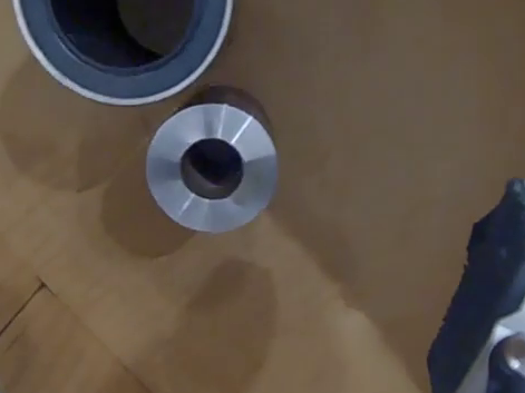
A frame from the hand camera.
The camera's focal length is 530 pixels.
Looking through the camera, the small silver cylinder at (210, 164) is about 0.157 metres away.
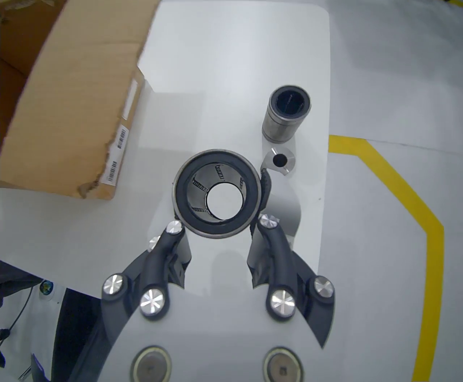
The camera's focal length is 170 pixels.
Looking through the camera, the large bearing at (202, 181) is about 0.115 metres away.
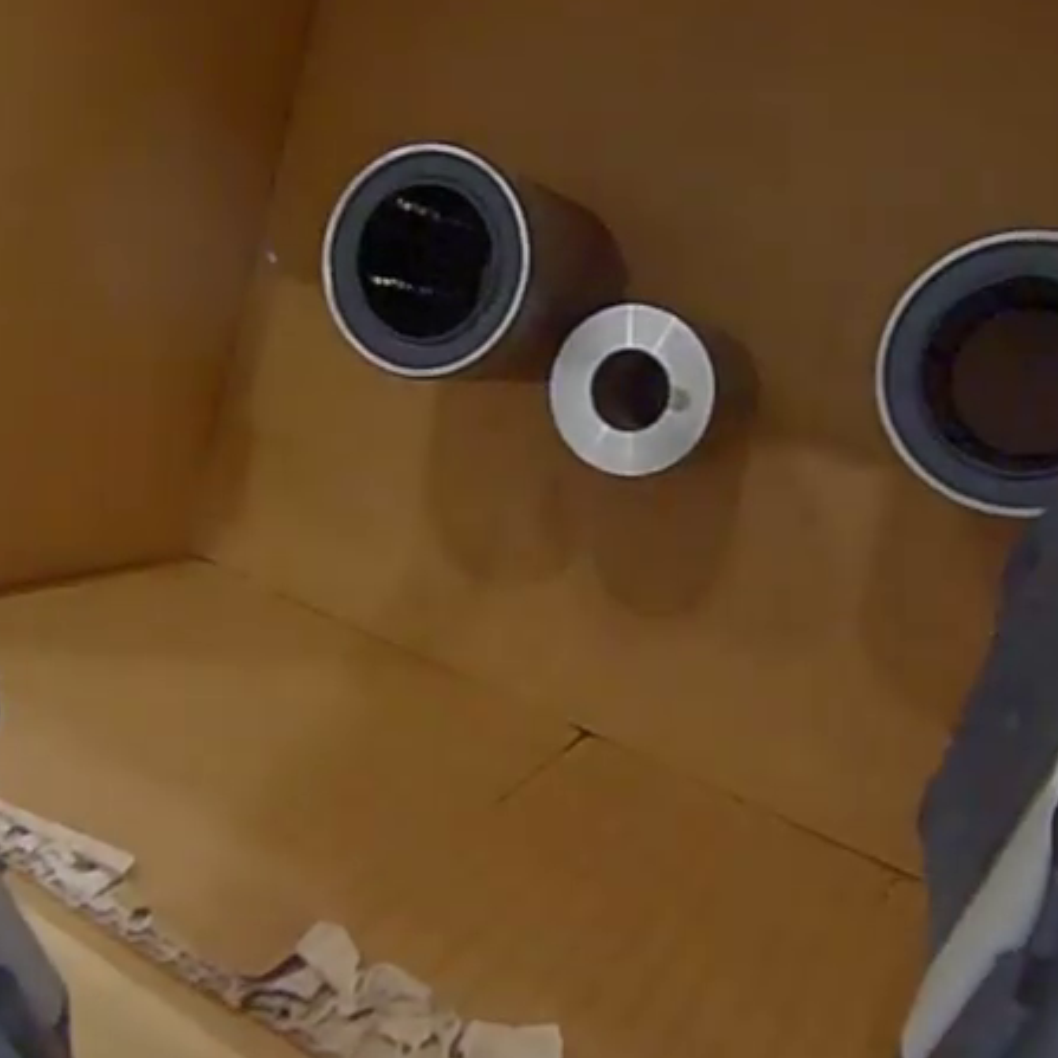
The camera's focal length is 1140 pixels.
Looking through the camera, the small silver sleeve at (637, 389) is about 0.261 metres away.
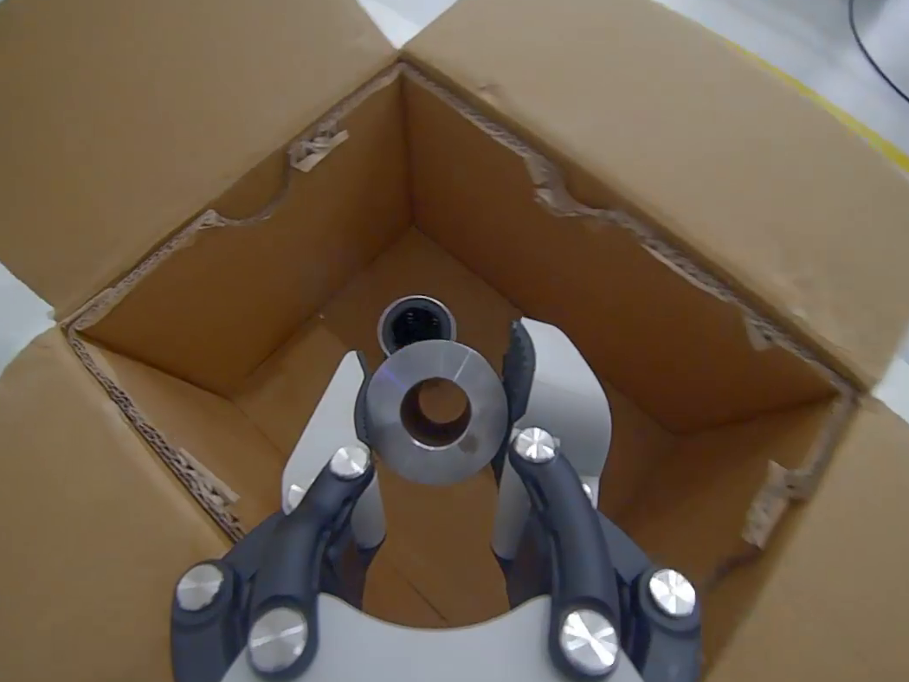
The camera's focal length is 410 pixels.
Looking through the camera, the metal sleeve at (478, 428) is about 0.099 metres away.
